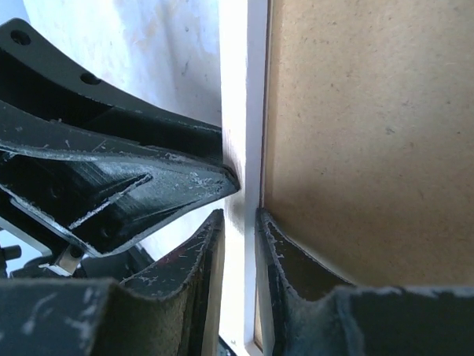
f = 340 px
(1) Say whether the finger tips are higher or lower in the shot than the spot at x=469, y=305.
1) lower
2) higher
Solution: 2
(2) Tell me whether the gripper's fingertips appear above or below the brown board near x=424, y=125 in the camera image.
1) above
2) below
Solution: 2
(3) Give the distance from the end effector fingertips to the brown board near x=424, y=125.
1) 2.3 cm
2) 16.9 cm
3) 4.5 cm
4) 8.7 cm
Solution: 4
